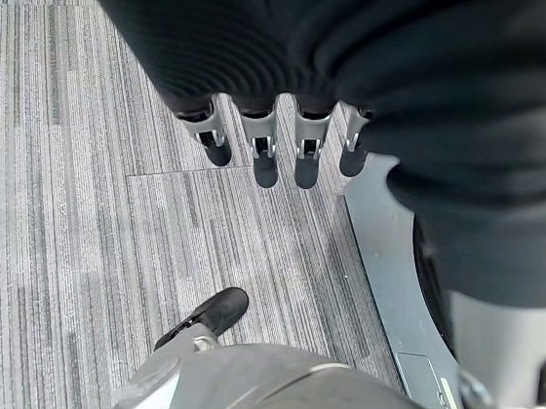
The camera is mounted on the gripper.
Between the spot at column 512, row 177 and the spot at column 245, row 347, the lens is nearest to the spot at column 512, row 177.
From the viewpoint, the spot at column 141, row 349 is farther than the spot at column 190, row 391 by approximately 34.2 centimetres.
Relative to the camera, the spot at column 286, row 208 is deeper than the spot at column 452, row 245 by 57.6 centimetres.
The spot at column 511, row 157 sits 5.2 centimetres from the camera.
